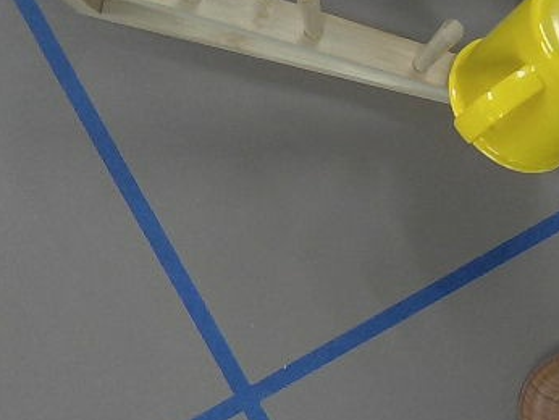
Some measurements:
> Find the depth of point (x=378, y=159). Answer in centimeters. A rough figure will do. Tell me briefly.
Somewhere near 42 cm.
> How far is point (x=100, y=196) located from point (x=65, y=346), in centimeters? A rough figure will do. Tell me briefly.
Best guess: 8 cm.
> How far from the camera would you say point (x=100, y=196) is, in centimeters? A rough figure will do. Tell me briefly.
43 cm.
> Report the depth value at point (x=325, y=133). Answer in centimeters. A rough figure will do. Answer in a sentence.
Its depth is about 42 cm.
> distance camera point (x=524, y=181)
Answer in centimeters. A rough figure will do. Tell me briefly.
About 41 cm from the camera.
> What distance is point (x=65, y=346) from the camera at, in centimeters? A rough figure will do. Answer in a sentence.
It's about 43 cm away.
